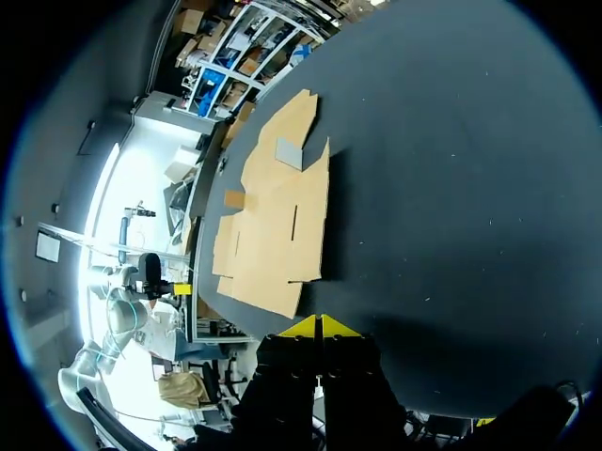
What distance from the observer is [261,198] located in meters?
0.329

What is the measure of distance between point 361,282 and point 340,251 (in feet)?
0.115

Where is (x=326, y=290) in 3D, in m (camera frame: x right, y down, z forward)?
(0.010, 0.045, 0.176)

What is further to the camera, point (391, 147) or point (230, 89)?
point (230, 89)

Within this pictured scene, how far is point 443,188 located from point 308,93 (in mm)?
320

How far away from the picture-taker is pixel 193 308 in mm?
1179

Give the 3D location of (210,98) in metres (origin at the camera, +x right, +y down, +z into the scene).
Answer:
(-1.761, -2.385, 2.305)

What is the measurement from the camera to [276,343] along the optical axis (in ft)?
0.239

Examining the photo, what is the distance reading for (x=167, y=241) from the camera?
250.5cm

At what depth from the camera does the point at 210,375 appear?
1764mm

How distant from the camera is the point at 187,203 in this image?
2.536 metres

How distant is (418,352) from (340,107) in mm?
277

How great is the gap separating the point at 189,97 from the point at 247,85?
113.5 centimetres

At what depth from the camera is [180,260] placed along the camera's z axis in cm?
124.3

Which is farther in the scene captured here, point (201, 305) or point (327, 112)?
point (201, 305)

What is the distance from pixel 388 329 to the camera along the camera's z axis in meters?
0.124

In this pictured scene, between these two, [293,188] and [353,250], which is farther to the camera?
[293,188]
